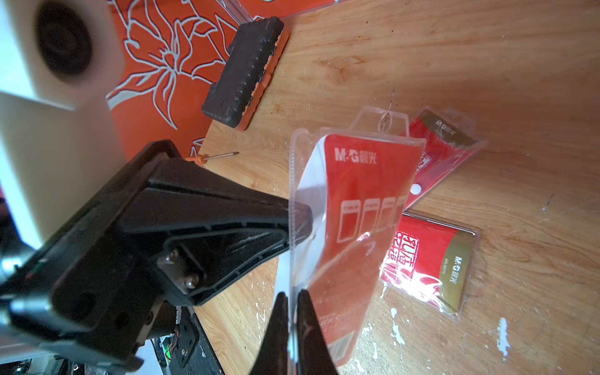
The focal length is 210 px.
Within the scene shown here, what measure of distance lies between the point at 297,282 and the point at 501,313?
0.227m

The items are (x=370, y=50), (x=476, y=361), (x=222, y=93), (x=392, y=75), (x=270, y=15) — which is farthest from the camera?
(x=270, y=15)

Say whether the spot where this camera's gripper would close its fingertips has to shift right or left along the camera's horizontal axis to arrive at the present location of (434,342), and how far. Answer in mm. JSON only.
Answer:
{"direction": "right", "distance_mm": 145}

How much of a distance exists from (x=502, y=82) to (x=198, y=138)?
745 millimetres

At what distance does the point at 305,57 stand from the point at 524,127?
395mm

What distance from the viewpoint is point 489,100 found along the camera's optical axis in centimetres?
24.5

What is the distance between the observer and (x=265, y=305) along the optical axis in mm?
354

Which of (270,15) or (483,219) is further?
(270,15)

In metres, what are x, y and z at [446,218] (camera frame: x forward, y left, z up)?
(0.239, -0.175, -0.038)

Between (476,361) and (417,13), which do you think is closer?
(476,361)

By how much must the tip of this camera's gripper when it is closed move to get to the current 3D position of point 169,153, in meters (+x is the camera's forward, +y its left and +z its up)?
(0.018, 0.067, 0.065)

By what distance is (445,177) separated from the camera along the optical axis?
25.0cm

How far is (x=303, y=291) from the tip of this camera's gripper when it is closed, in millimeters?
10

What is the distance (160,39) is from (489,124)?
2.451 feet

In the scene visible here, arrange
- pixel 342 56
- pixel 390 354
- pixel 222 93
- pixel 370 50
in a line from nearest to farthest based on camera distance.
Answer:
pixel 390 354 < pixel 370 50 < pixel 342 56 < pixel 222 93

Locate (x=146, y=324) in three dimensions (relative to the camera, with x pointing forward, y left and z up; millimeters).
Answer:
(113, 79, -71)

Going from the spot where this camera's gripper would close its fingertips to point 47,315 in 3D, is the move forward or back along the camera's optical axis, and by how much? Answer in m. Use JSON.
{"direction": "back", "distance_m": 0.024}

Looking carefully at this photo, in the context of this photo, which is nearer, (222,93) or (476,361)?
(476,361)

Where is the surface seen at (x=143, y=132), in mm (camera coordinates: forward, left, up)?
(614, 437, 138)

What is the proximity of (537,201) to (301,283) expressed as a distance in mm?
253

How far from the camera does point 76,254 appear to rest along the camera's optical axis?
7.7 centimetres

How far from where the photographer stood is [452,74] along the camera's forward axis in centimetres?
27.7

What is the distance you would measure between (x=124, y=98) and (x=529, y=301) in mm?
823

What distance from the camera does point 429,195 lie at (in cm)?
25.6

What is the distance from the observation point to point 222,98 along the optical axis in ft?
1.787

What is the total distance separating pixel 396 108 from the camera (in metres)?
0.312

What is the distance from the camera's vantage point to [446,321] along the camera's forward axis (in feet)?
0.705
